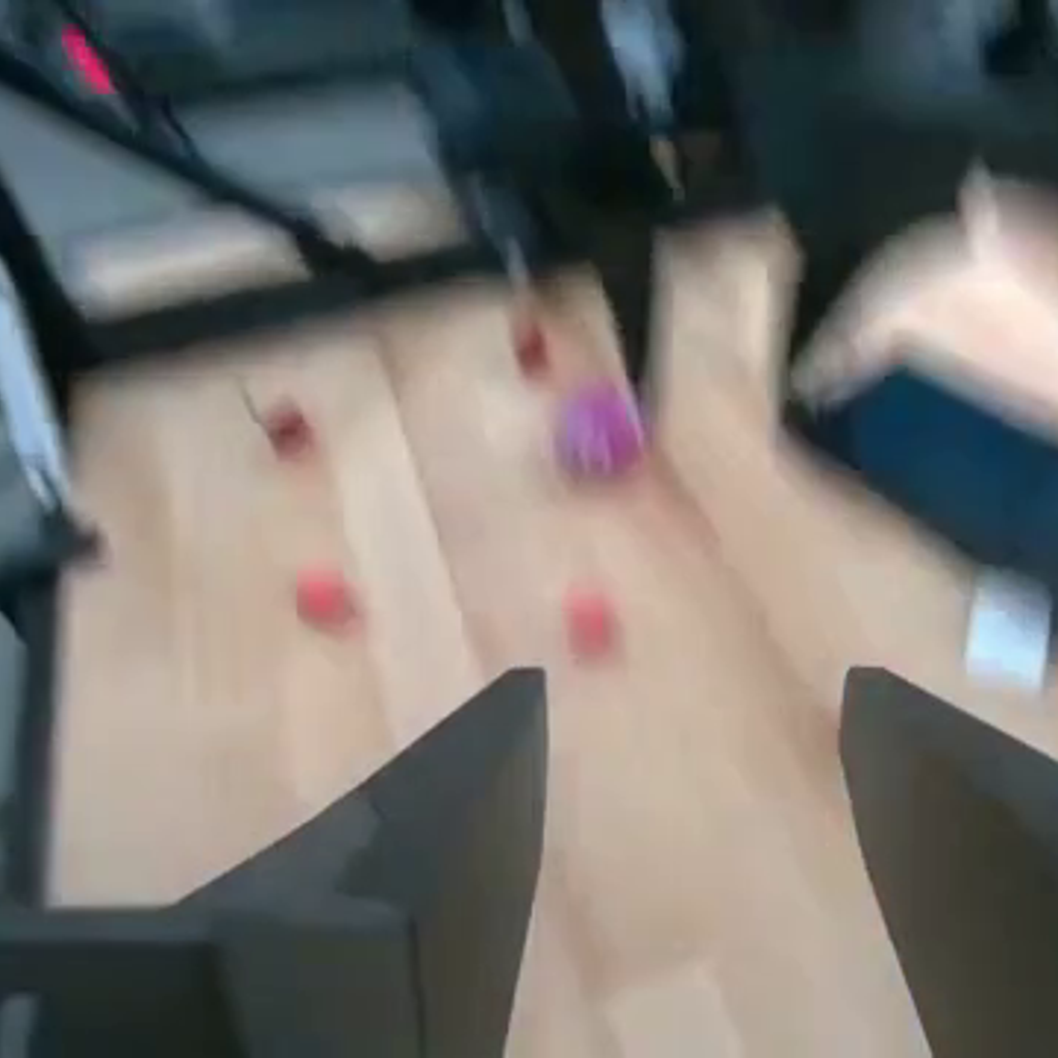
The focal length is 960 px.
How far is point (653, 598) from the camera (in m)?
0.49
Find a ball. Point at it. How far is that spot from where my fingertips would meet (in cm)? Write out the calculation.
Where the fingertips would meet: pixel (711, 696), depth ~ 10.9 cm
Ball: pixel (601, 427), depth ~ 53.3 cm
Ahead = object depth - fingertip depth = 53.3 - 10.9 = 42.4 cm
Right of the fingertips ~ -2.0 cm
Down from the fingertips ~ -7.7 cm
Total distance = sqrt(ahead**2 + right**2 + down**2) = sqrt(42.4**2 + (-2.0)**2 + (-7.7)**2) = 43.1 cm
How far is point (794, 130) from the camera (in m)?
0.21
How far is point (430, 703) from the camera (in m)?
0.45
